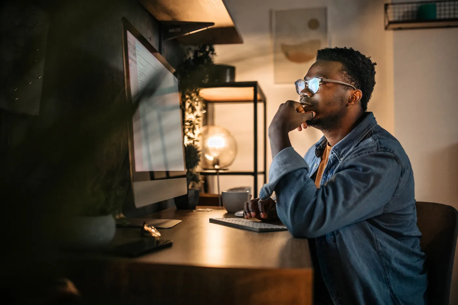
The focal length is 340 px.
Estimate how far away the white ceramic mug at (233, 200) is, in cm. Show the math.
Edges: (221, 199), (249, 199)
Actual size ~ 11.0 cm
Apparent size = 249 - 221 = 28 px
Distance from the camera = focal length * actual size / apparent size = 340 * 11.0 / 28 = 133.6 cm
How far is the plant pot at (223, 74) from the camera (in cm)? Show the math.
Edges: (208, 74), (235, 74)
Actual size ~ 15.3 cm
Apparent size = 235 - 208 = 27 px
Distance from the camera = focal length * actual size / apparent size = 340 * 15.3 / 27 = 192.7 cm
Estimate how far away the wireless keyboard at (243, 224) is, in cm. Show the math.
Edges: (210, 218), (284, 230)
Actual size ~ 21.8 cm
Apparent size = sqrt((284 - 210)**2 + (230 - 218)**2) = 75 px
Distance from the camera = focal length * actual size / apparent size = 340 * 21.8 / 75 = 98.8 cm
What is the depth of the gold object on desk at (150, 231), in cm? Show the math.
Edges: (142, 227), (160, 237)
Actual size ~ 4.8 cm
Apparent size = sqrt((160 - 142)**2 + (237 - 227)**2) = 21 px
Distance from the camera = focal length * actual size / apparent size = 340 * 4.8 / 21 = 77.7 cm
